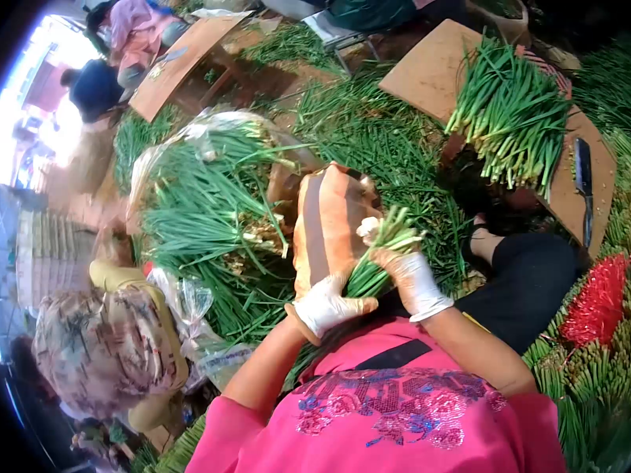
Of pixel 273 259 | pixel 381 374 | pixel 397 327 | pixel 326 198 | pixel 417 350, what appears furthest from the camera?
pixel 273 259

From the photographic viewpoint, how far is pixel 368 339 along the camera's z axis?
327 mm

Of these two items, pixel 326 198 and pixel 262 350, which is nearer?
pixel 262 350

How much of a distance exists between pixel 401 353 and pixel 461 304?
0.192 metres

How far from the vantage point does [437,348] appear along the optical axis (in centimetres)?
28.5

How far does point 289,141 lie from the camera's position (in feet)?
1.727

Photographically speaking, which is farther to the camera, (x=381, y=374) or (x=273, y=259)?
(x=273, y=259)

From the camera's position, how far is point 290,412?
20.3 cm

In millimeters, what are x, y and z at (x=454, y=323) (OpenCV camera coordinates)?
(175, 113, 259)

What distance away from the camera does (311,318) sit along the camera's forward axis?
30.6cm

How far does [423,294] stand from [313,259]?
0.193 meters

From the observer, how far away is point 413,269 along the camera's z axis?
0.932ft

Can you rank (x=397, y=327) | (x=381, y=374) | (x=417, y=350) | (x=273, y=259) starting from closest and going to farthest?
(x=381, y=374), (x=417, y=350), (x=397, y=327), (x=273, y=259)

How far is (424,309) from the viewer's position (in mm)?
274

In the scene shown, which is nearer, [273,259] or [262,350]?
[262,350]

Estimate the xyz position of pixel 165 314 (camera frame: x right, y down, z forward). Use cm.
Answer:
(-52.2, 26.2, 68.8)

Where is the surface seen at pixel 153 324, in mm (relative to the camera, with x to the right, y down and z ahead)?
(-529, 277, 616)

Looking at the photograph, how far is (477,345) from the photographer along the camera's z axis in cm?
23.4

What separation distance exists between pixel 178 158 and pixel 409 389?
0.740m

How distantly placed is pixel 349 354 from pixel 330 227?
20.2 cm

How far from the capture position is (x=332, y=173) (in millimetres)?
427

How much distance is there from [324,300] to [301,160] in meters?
0.347

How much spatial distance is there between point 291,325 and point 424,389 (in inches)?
7.27
